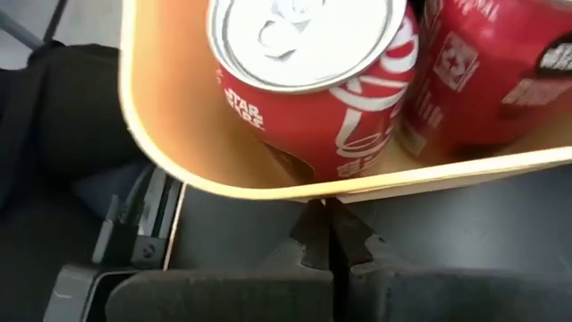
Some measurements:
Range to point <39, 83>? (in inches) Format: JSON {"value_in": 17.9}
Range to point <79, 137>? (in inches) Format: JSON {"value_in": 18.6}
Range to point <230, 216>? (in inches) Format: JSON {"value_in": 7.8}
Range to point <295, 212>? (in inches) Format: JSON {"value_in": 7.4}
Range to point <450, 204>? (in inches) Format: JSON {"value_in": 6.6}
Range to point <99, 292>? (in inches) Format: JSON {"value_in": 6.0}
